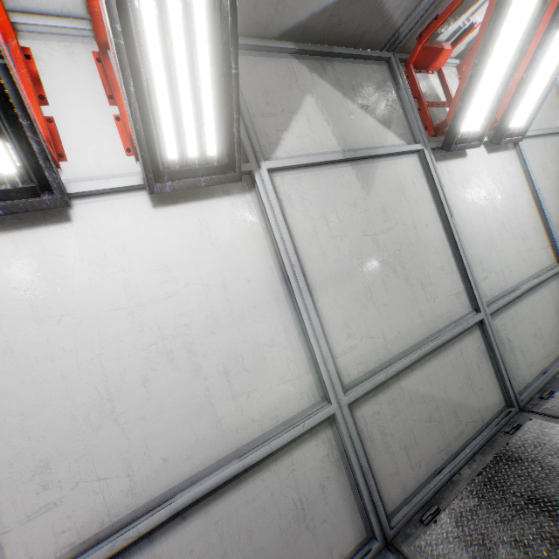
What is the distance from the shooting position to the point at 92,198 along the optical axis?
5.44ft

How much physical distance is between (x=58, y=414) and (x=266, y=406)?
3.79ft

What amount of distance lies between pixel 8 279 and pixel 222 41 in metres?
1.69

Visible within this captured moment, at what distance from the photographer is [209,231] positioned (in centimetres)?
192

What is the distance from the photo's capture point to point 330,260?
2.29 metres

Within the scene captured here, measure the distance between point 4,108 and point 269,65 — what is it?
1896 millimetres

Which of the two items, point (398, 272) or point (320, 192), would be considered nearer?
point (320, 192)

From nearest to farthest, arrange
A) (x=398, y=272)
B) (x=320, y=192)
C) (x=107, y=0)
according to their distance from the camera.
(x=107, y=0) < (x=320, y=192) < (x=398, y=272)

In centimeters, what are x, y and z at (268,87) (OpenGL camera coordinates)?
(-9, 158, -231)

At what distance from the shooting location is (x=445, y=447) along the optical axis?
8.13 ft

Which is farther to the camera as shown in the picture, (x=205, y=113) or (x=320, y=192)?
(x=320, y=192)

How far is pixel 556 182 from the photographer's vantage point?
421 centimetres

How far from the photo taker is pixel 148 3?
124cm

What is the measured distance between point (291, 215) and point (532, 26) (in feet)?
9.57

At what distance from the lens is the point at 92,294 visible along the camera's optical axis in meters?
1.58

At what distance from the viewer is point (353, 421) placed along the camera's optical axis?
214 centimetres

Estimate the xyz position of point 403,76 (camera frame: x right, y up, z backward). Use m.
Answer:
(1.33, 2.17, -2.99)

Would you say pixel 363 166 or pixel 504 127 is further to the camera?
pixel 504 127

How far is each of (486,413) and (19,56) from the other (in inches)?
177

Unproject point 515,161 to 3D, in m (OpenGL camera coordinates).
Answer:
(3.21, 1.61, -3.80)

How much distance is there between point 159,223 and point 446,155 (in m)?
3.19

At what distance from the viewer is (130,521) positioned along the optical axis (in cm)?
149

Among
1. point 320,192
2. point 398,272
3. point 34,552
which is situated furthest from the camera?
point 398,272
